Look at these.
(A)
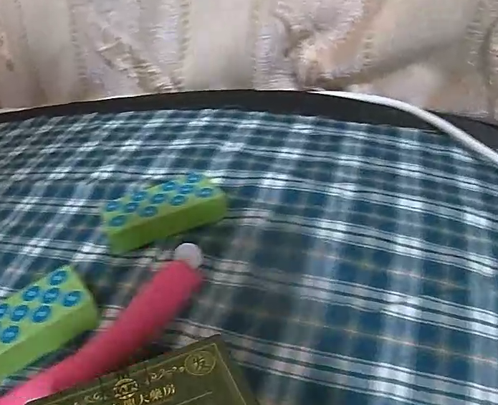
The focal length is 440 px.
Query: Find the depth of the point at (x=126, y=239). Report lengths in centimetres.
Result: ~20.9 centimetres
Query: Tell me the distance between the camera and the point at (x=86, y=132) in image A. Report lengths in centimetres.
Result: ~35.4 centimetres
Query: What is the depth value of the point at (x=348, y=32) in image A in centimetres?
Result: ~31.4 centimetres
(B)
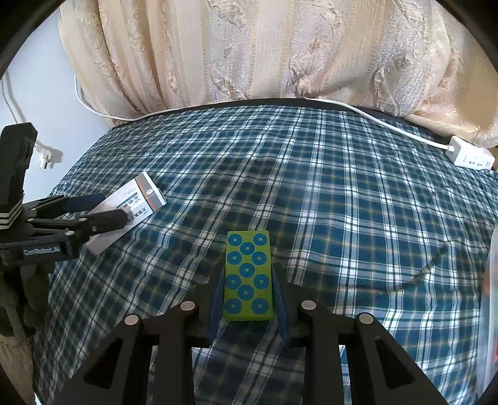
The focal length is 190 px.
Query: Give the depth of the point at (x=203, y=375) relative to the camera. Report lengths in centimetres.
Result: ~8.0 centimetres
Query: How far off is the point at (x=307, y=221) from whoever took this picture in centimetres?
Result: ~15.1 centimetres
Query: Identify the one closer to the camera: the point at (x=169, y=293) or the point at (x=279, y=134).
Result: the point at (x=169, y=293)
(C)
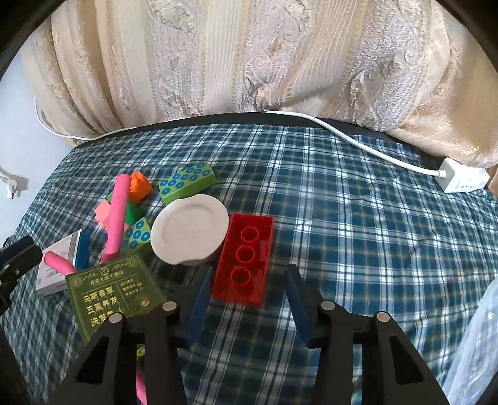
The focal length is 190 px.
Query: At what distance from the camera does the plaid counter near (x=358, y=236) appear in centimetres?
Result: ~14.7 centimetres
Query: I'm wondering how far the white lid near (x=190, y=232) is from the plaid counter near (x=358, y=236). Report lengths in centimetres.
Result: ~14.0 centimetres
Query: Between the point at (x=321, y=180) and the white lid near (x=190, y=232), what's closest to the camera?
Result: the white lid near (x=190, y=232)
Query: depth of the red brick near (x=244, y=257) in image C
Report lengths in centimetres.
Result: ~12.7 centimetres
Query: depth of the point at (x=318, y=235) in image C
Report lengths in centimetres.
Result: ~15.2 centimetres
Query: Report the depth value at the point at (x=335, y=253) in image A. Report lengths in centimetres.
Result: ~20.2 centimetres
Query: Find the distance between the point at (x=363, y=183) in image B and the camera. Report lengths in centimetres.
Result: ~17.0 centimetres
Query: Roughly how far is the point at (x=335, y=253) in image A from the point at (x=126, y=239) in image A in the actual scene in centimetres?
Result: ~10.0 centimetres
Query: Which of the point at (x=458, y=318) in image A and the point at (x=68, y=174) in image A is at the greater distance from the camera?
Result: the point at (x=68, y=174) in image A
